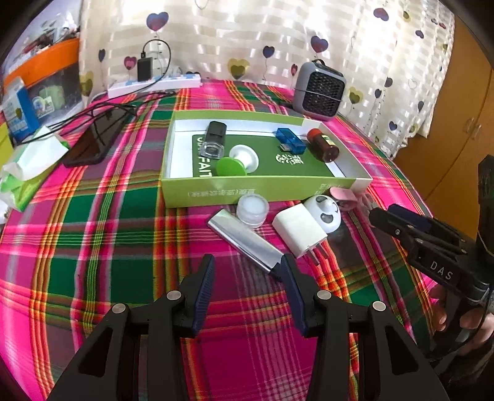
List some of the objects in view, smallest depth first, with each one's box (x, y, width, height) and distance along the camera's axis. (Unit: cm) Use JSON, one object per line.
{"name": "green cardboard box", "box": [160, 110, 212, 98], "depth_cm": 14.0}
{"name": "silver metallic lighter", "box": [208, 209, 75, 72], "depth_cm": 14.1}
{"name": "white power adapter", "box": [272, 204, 55, 54], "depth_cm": 15.0}
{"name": "small clear round container", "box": [237, 194, 32, 35], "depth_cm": 15.8}
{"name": "white panda figurine", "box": [304, 195, 37, 39], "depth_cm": 17.0}
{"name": "black smartphone", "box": [61, 108, 72, 59], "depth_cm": 19.0}
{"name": "brown glass bottle", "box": [307, 128, 33, 35], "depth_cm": 24.2}
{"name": "gray portable heater", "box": [292, 60, 54, 60], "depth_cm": 32.4}
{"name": "white power strip", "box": [108, 74, 94, 24], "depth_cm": 38.6}

